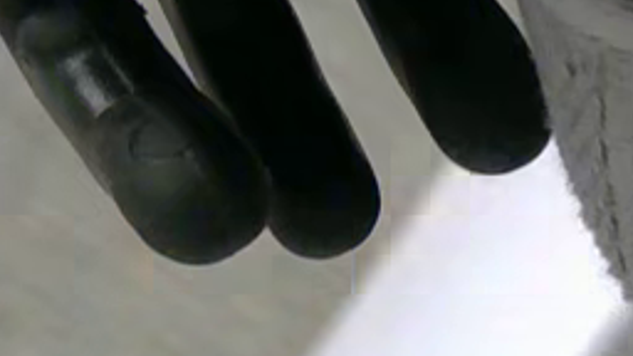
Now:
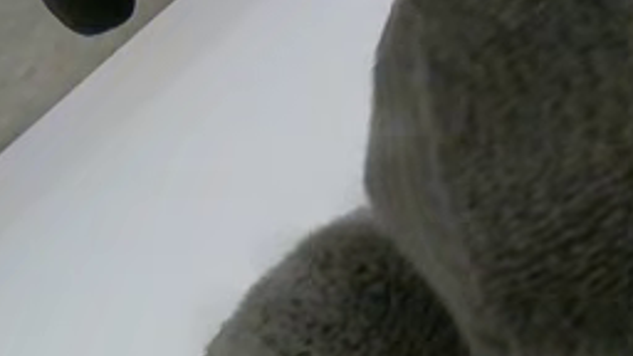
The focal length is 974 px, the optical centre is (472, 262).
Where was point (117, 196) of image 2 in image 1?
[519, 246]
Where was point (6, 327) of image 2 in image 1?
[470, 345]
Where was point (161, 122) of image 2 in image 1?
[533, 188]
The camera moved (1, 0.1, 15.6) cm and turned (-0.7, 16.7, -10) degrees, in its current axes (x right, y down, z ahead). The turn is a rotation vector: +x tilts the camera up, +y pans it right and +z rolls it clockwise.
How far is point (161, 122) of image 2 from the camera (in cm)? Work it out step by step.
Same point in image 1: (533, 188)
Lens distortion: small
Without the rotation = (533, 188) rotated by (0.7, -16.7, 10) degrees = (260, 161)
Disparity in x = 260 - 161 = 99 px
Pixels from centre = 260 - 472 = -212 px
Depth = (focal length * move right - pixels from centre * move ahead) / disparity = (974 * 1 - (-212) * 15.6) / 99 = (974 - (-3307.2)) / 99 = 4281.2 / 99 = 43.2 cm
